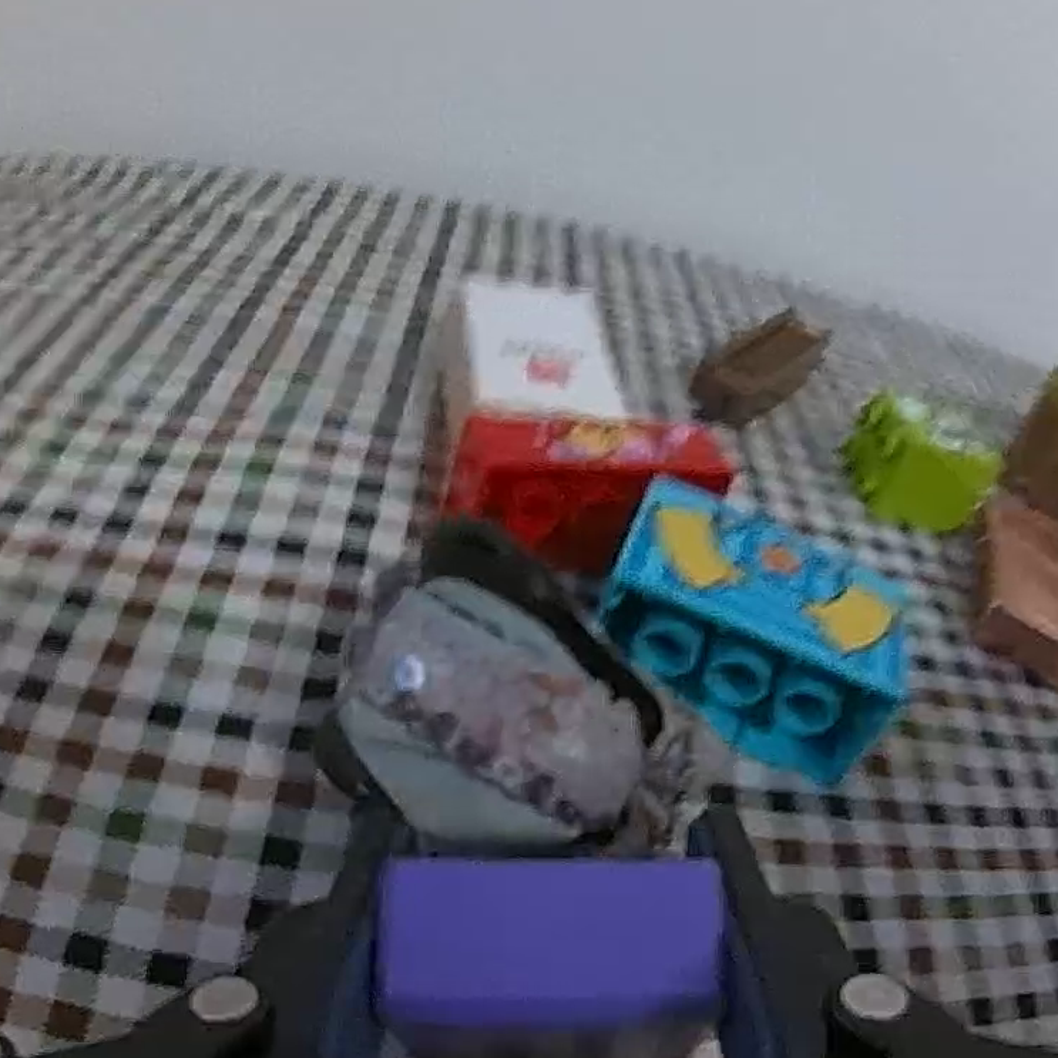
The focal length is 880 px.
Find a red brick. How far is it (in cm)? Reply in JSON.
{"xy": [574, 480], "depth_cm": 18.1}
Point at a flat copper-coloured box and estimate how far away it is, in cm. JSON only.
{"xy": [1035, 588], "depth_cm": 23.2}
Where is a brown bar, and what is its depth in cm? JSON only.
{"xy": [761, 366], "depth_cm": 28.6}
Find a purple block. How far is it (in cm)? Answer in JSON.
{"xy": [547, 959], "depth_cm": 9.2}
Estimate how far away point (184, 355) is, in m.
0.226
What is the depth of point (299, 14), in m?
0.296
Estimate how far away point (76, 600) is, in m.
0.158
